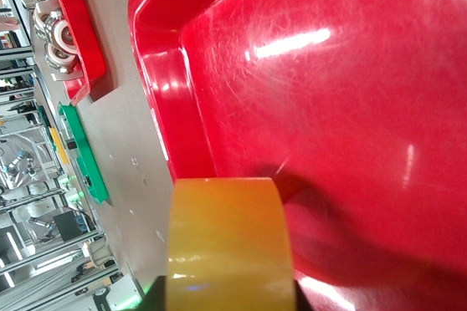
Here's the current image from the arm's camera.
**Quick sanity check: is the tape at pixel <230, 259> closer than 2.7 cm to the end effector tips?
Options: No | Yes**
No

